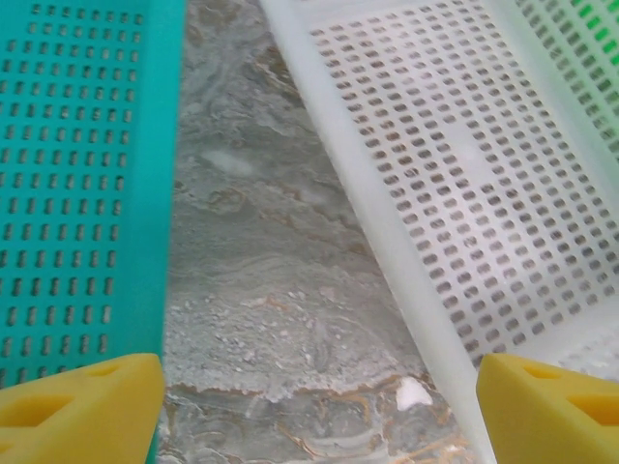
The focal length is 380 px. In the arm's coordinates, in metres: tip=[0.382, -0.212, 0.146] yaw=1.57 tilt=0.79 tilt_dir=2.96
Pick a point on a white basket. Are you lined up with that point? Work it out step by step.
White basket: at (469, 157)
Spot straight below the gripper: (279, 368)
Error right in the image ≈ 0.127 m
Error up in the image ≈ 0.138 m
Image right, in the arm's axes = (cos(yaw), sin(yaw)) = (cos(1.57), sin(1.57)) = (0.001, 1.000)
Image up, in the arm's axes = (-sin(yaw), cos(yaw)) = (-1.000, 0.001)
Move = error right * image right + error up * image up = 0.127 * (0.001, 1.000) + 0.138 * (-1.000, 0.001) = (-0.138, 0.127) m
New position = tip + move = (0.382, -0.212) + (-0.138, 0.127) = (0.244, -0.085) m
Length of the move = sqrt((-0.138)^2 + 0.127^2) = 0.188 m
Lined up (within 0.02 m)? 0.188 >= 0.02, so no
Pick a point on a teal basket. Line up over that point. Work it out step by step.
Teal basket: at (91, 67)
Spot straight below the gripper: (279, 368)
Error right in the image ≈ -0.127 m
Error up in the image ≈ 0.181 m
Image right, in the arm's axes = (cos(yaw), sin(yaw)) = (cos(1.57), sin(1.57)) = (0.001, 1.000)
Image up, in the arm's axes = (-sin(yaw), cos(yaw)) = (-1.000, 0.001)
Move = error right * image right + error up * image up = -0.127 * (0.001, 1.000) + 0.181 * (-1.000, 0.001) = (-0.181, -0.127) m
New position = tip + move = (0.382, -0.212) + (-0.181, -0.127) = (0.201, -0.339) m
Length of the move = sqrt((-0.181)^2 + (-0.127)^2) = 0.221 m
Lined up before the move (within 0.02 m)? 0.221 >= 0.02, so no
